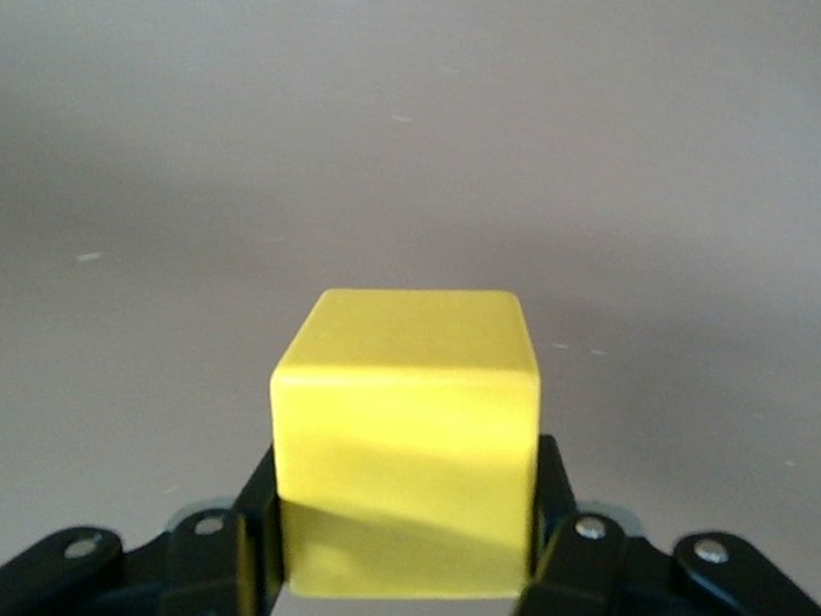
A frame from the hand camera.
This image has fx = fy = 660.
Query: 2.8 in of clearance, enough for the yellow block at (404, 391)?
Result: yes
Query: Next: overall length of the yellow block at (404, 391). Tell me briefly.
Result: Probably 2.7 in.
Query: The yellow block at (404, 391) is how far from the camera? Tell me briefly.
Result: Depth: 4.7 in.
